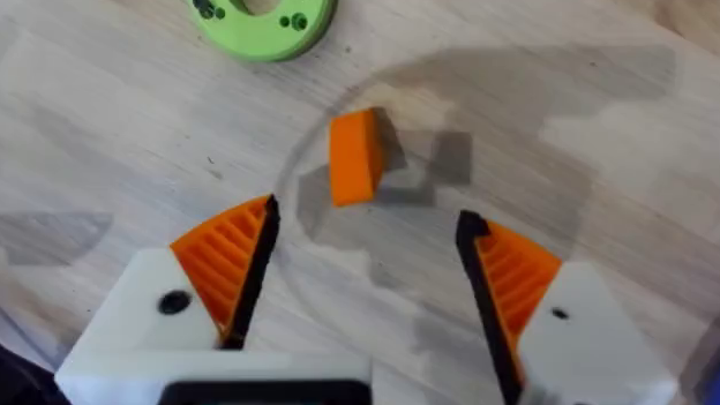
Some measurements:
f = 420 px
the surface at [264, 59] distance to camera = 25.6 cm.
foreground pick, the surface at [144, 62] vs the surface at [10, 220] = The surface at [144, 62].
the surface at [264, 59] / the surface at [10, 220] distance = 24.8 cm.
